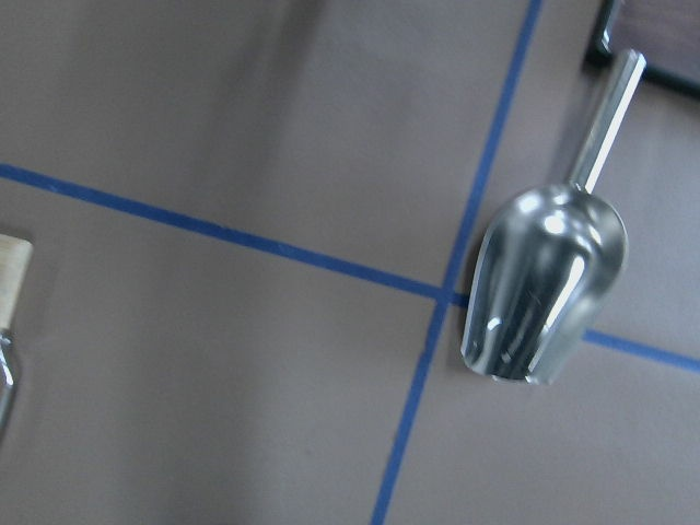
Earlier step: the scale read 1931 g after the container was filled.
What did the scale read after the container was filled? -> 1931 g
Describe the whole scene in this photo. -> A shiny metal scoop lies on a grey surface marked with crossing blue lines. Part of a dark object shows in the top right corner, and a pale and shiny object is cut off at the left edge. The picture is slightly blurry.
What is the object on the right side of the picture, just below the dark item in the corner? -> It is a shiny metal scoop with a straight handle.
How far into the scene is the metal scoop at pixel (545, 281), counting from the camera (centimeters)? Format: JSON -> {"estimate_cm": 36.9}
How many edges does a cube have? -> A cube has twelve edges.
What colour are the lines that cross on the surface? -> Blue
